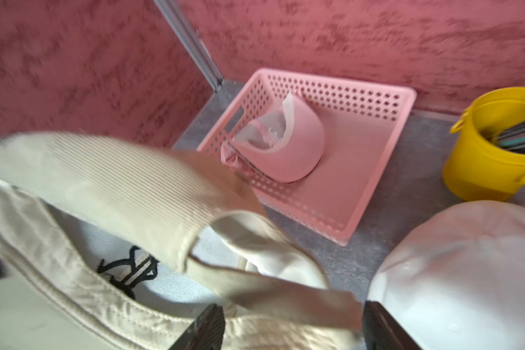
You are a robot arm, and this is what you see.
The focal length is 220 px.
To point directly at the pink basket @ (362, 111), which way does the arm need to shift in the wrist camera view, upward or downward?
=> up
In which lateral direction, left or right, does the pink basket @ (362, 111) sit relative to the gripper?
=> right
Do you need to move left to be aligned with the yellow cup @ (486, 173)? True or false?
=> false
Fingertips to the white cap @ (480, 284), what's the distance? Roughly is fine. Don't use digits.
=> nineteen centimetres
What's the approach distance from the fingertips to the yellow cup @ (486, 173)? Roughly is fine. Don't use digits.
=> nineteen centimetres
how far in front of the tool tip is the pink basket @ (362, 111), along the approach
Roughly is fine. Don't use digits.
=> thirty-eight centimetres
